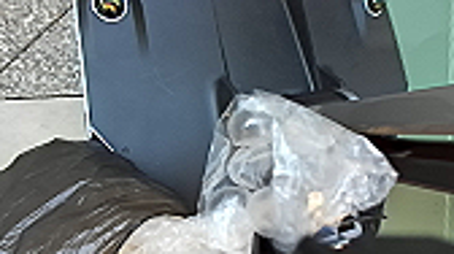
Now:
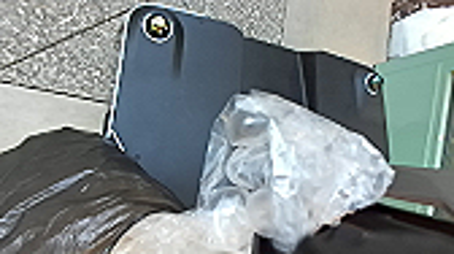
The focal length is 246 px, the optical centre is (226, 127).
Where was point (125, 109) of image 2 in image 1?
[101, 104]
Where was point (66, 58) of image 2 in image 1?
[41, 60]
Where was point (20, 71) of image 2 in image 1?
[2, 85]
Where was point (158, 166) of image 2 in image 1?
[149, 152]
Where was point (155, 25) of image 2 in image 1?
[105, 2]
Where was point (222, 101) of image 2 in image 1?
[202, 68]
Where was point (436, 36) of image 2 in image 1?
out of view
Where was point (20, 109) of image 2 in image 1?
[15, 122]
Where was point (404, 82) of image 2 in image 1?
out of view
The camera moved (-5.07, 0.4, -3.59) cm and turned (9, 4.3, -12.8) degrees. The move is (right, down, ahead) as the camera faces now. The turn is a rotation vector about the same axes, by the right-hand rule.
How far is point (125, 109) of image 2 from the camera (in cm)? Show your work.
In image 1: (101, 104)
Lens distortion: small
With the camera's turn undone = (101, 104) rotated by (-9, -4.3, 12.8) degrees = (83, 112)
Parallax in x = 83 - 125 = -42 px
Pixels from centre = 83 - 226 = -143 px
Depth = (focal length × move right - pixels from centre × move ahead) / parallax = (246 × (-5.07) - (-143) × (-3.59)) / (-42) = (-1247.22 - 513.37) / (-42) = -1760.59 / (-42) = 41.9 cm
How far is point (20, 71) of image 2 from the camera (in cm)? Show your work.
In image 1: (2, 85)
Lens distortion: small
With the camera's turn undone = (2, 85) rotated by (-9, -4.3, 12.8) degrees = (-15, 70)
Parallax in x = -15 - 20 = -35 px
Pixels from centre = -15 - 226 = -241 px
Depth = (focal length × move right - pixels from centre × move ahead) / parallax = (246 × (-5.07) - (-241) × (-3.59)) / (-35) = (-1247.22 - 865.19) / (-35) = -2112.41 / (-35) = 60.4 cm
